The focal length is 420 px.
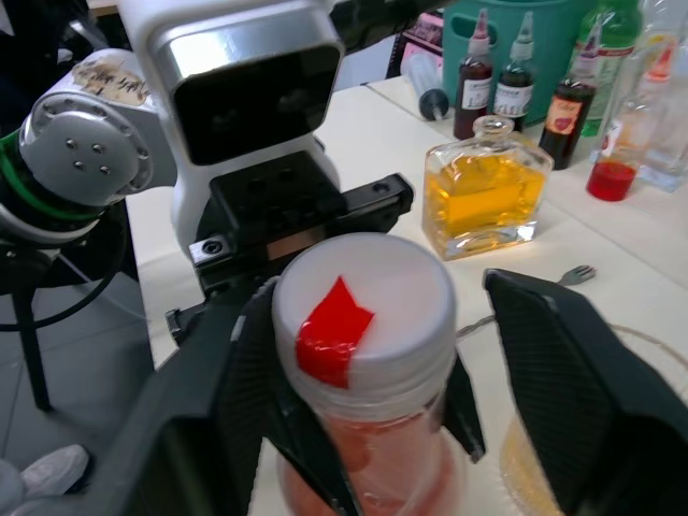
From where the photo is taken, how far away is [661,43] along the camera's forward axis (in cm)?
36.2

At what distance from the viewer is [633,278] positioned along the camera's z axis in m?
0.350

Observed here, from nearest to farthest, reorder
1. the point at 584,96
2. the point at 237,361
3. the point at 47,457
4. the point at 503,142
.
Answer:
the point at 237,361, the point at 503,142, the point at 584,96, the point at 47,457

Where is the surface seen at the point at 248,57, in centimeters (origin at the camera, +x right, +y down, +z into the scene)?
(-2.0, -4.2, 8.9)

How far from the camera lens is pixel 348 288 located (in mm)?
92

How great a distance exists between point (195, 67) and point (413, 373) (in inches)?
2.99

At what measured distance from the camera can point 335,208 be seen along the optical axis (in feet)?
0.433

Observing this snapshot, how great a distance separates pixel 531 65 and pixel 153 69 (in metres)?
0.480

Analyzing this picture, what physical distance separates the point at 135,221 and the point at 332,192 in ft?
1.203

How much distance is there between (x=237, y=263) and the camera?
0.408 feet

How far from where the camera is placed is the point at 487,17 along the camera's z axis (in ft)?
1.498

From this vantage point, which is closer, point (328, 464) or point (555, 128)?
point (328, 464)

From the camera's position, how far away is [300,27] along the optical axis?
3.69 inches

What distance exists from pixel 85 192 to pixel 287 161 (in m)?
0.137

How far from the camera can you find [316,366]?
82 mm

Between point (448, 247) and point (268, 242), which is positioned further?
point (448, 247)

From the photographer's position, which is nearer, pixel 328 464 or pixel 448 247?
pixel 328 464

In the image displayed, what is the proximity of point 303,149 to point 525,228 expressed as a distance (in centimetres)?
30.6

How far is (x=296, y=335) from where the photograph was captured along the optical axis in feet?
0.276

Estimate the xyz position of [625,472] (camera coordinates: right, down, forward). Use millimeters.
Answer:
(44, 34, 66)

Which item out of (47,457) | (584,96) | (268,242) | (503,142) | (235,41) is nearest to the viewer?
(235,41)

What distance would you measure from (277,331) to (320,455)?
0.034 m

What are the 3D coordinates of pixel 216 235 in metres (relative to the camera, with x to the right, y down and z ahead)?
(-0.039, -0.006, 0.129)
